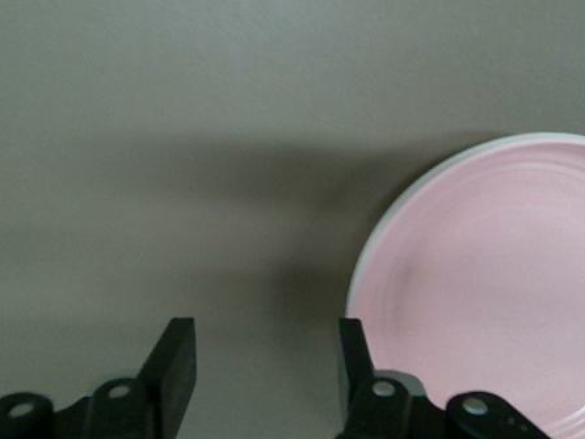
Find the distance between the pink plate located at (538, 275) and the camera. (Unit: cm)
Looks like 27.8 centimeters.
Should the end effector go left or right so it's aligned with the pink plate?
Pretty sure it's right.
